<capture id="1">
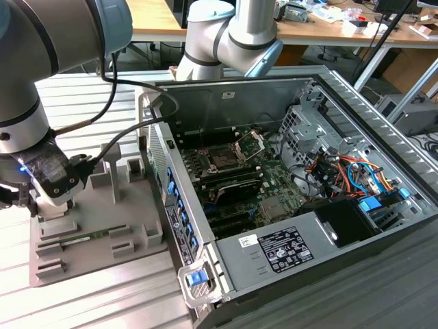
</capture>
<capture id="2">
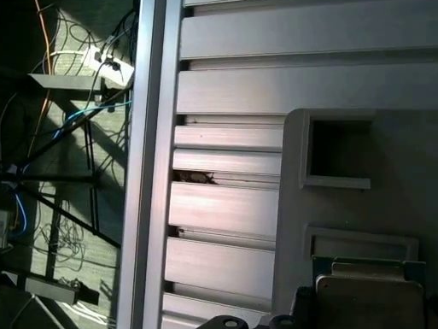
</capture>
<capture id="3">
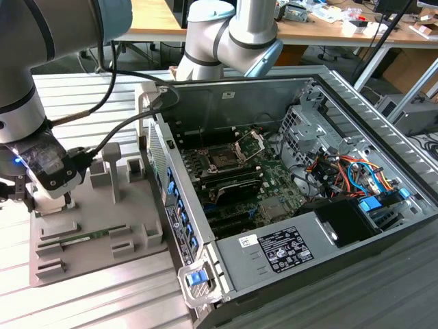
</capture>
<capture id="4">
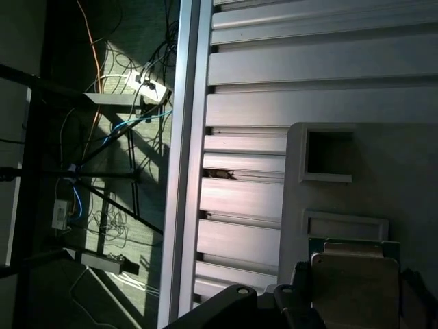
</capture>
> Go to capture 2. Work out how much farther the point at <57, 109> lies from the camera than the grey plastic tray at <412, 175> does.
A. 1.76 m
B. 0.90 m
B
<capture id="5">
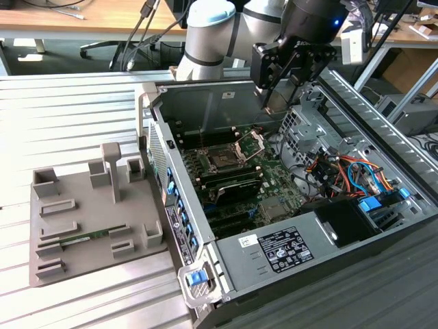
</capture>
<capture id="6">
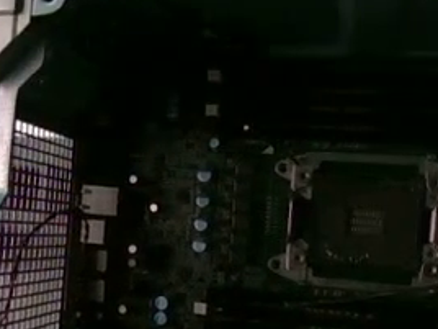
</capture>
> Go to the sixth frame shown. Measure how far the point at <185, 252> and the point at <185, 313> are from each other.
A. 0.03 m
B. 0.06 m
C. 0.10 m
A
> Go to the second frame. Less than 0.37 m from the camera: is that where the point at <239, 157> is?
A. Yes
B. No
A
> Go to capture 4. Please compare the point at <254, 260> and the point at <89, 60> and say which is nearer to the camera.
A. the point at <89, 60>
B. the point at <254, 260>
B
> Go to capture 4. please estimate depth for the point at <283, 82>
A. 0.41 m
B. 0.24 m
B
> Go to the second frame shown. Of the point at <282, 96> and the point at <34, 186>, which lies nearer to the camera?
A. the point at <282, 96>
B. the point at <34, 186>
A
